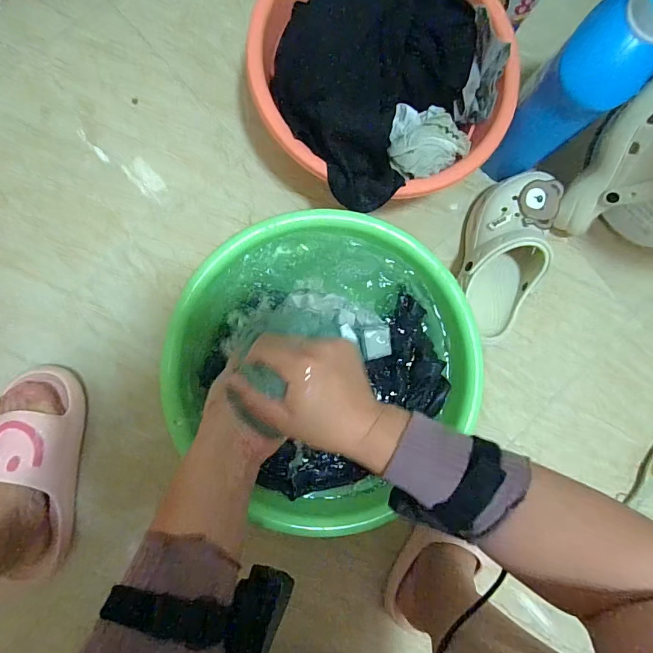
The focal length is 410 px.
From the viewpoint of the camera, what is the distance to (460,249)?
0.634m

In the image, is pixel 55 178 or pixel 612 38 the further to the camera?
pixel 55 178

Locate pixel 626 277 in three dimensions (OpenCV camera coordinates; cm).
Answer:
(49.6, -8.1, 67.9)

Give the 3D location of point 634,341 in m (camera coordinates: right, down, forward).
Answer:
(0.501, 0.025, 0.670)

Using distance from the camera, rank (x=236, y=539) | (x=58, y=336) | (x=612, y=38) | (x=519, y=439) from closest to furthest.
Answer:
(x=236, y=539), (x=612, y=38), (x=58, y=336), (x=519, y=439)

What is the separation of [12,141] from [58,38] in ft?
0.543

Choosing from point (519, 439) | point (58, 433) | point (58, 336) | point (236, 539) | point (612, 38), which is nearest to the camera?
point (236, 539)

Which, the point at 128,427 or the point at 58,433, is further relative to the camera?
the point at 128,427

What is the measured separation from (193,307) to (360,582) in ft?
1.511

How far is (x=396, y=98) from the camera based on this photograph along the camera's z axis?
0.495 m

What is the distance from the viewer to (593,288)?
0.658 metres

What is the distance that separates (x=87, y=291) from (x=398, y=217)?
465mm

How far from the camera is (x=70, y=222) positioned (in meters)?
0.579

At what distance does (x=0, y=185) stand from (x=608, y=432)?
0.967 meters

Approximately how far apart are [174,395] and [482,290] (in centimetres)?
43.7

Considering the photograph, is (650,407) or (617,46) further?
(650,407)

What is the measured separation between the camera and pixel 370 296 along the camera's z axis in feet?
1.730

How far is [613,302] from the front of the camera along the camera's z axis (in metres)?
0.665

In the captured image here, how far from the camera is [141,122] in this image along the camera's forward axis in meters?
0.599

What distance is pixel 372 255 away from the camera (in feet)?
1.697

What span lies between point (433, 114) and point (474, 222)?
164mm

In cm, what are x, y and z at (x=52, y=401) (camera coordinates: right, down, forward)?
(-33.4, 9.1, 50.1)

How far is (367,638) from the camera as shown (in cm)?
56.9
